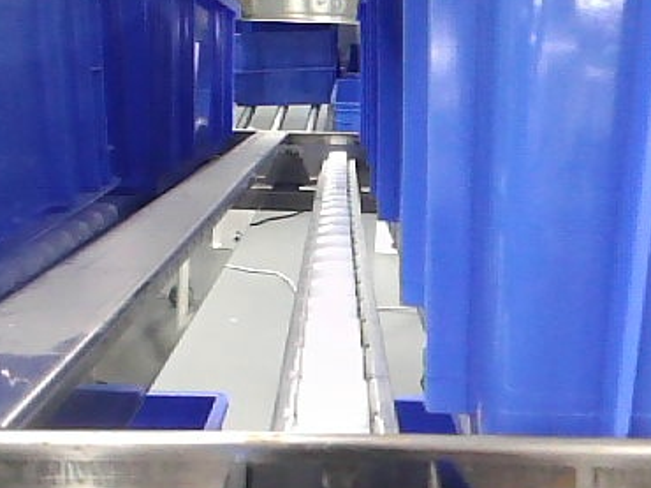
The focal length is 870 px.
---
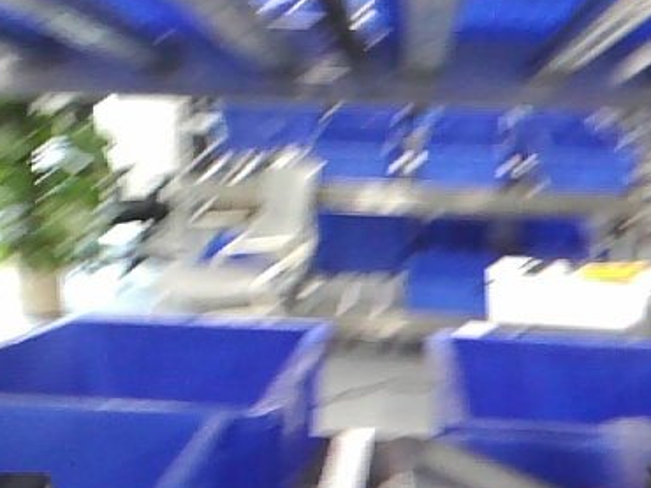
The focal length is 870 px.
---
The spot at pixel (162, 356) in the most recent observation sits 1086 mm from the camera.
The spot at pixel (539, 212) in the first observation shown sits 198 mm from the camera.
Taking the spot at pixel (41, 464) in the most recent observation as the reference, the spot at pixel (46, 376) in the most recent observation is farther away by 324 mm.
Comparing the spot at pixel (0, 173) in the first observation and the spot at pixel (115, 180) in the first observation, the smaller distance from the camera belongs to the spot at pixel (0, 173) in the first observation.
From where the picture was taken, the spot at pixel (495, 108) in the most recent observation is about 1025 mm away.
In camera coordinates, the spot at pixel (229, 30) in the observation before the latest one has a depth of 982 mm.
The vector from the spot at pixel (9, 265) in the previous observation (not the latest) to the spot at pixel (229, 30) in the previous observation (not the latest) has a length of 642 mm.
